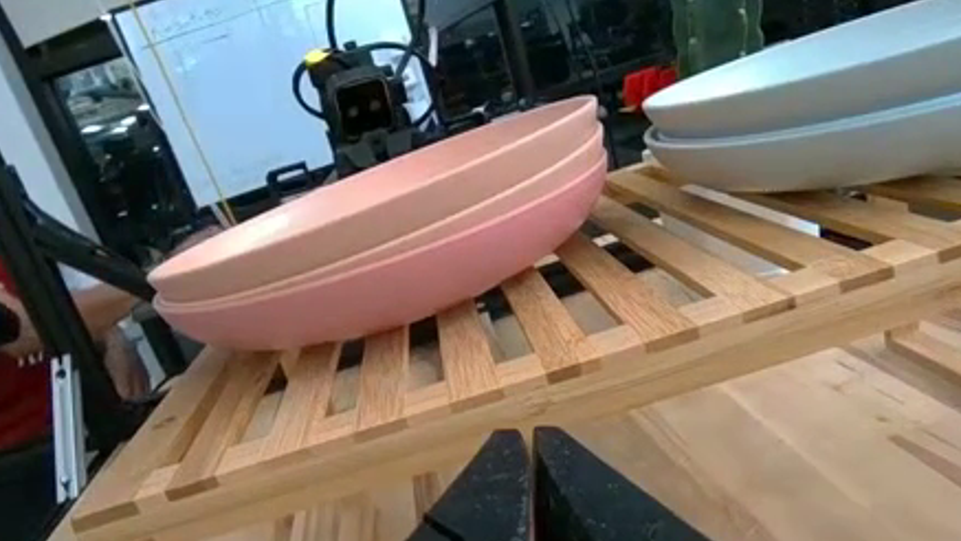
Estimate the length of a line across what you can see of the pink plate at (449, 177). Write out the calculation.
Actual size ~ 16.6 cm
Opposite edges: (159, 293), (594, 119)
Size in the image = sqrt((594 - 159)**2 + (293 - 119)**2) = 469 px
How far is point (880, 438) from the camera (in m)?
0.39
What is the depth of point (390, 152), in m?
0.56
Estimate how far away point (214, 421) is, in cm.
23.3
